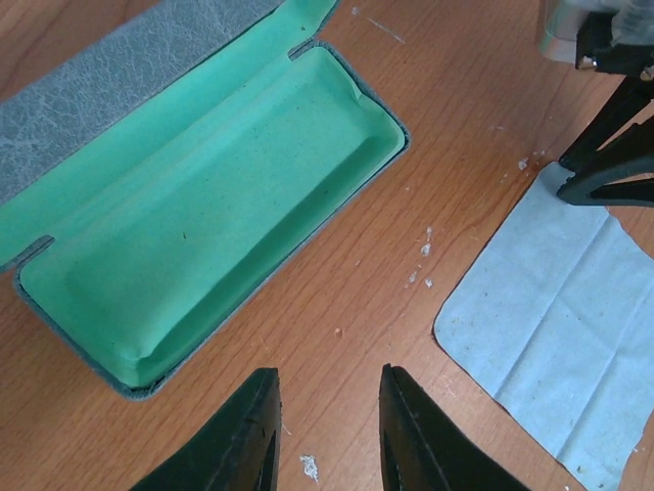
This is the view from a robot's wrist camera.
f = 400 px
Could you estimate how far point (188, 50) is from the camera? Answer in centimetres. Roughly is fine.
10

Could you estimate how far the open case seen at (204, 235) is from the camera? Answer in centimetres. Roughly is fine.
17

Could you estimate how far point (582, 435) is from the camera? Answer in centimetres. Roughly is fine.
21

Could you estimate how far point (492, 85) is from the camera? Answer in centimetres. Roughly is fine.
23

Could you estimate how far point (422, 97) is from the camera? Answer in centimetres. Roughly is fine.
21

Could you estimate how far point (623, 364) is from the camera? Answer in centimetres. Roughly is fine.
23

